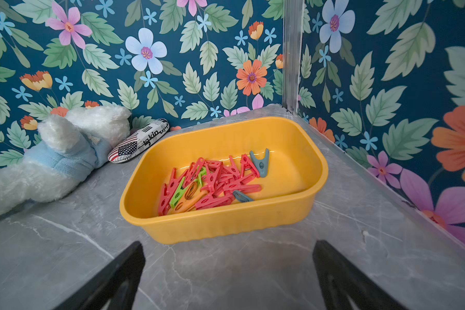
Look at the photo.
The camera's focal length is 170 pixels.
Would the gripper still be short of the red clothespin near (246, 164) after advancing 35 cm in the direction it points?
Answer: No.
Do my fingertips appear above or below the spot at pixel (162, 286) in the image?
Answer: In the image, the fingertips are above the spot at pixel (162, 286).
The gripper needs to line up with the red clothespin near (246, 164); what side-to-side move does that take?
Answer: 4.0 cm to the right to line up with the red clothespin near (246, 164).
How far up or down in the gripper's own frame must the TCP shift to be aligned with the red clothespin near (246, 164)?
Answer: The up/down move of the end effector in its own frame that lines it up with the red clothespin near (246, 164) is 6.6 cm down.
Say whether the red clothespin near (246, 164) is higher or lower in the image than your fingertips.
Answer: The red clothespin near (246, 164) is higher in the image.
